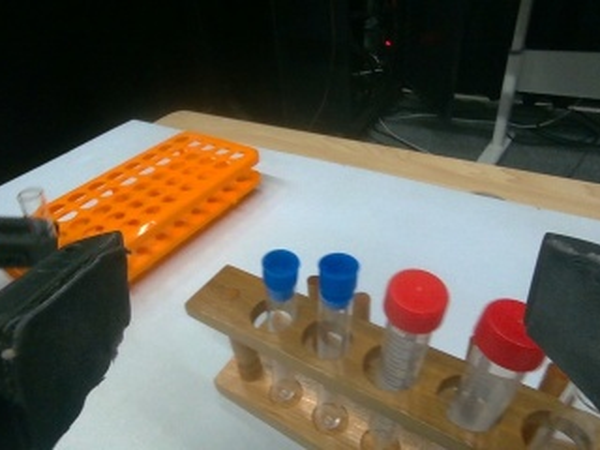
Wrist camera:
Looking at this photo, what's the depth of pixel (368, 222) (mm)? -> About 386 millimeters.
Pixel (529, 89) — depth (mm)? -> I'd say 1530 millimeters.
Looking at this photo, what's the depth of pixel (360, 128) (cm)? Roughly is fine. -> Its depth is about 187 centimeters.
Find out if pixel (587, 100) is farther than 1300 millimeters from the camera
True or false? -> True.
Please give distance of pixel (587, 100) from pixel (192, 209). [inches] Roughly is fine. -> 81 inches or so.
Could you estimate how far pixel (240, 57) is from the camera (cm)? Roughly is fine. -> That's 155 centimeters.
